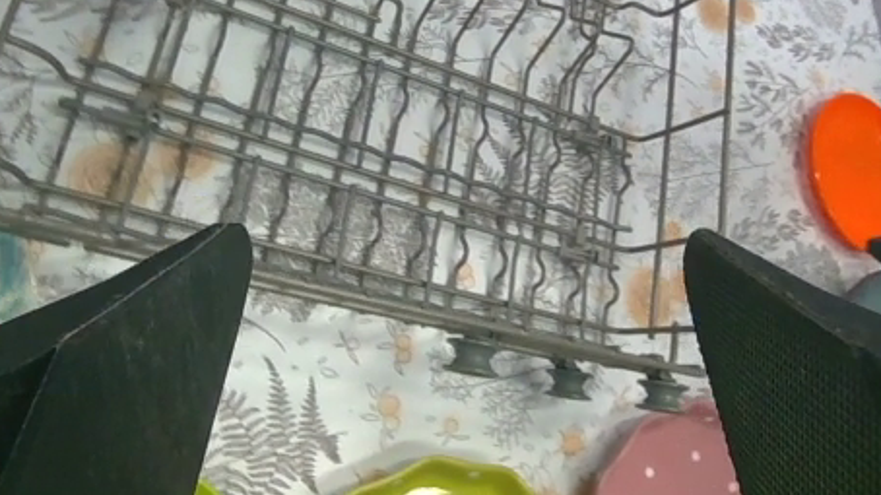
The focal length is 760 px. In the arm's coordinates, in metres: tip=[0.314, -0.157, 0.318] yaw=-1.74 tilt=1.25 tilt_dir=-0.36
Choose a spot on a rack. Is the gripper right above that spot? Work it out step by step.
Rack: pixel (416, 59)
Spot straight below the gripper: (174, 340)
Gap right in the image ~ 0.124 m
Gap up in the image ~ 0.182 m
Image right, in the arm's axes = (cos(yaw), sin(yaw)) = (cos(-1.74), sin(-1.74)) = (-0.168, -0.986)
Image up, in the arm's axes = (-sin(yaw), cos(yaw)) = (0.986, -0.168)
Move = gap right * image right + gap up * image up = 0.124 * (-0.168, -0.986) + 0.182 * (0.986, -0.168) = (0.159, -0.153) m
Target = tip + move = (0.314, -0.157) + (0.159, -0.153) = (0.473, -0.310) m
Distance to move = sqrt(0.159**2 + (-0.153)**2) = 0.221 m
Lined up (within 0.02 m)? 0.221 >= 0.02, so no
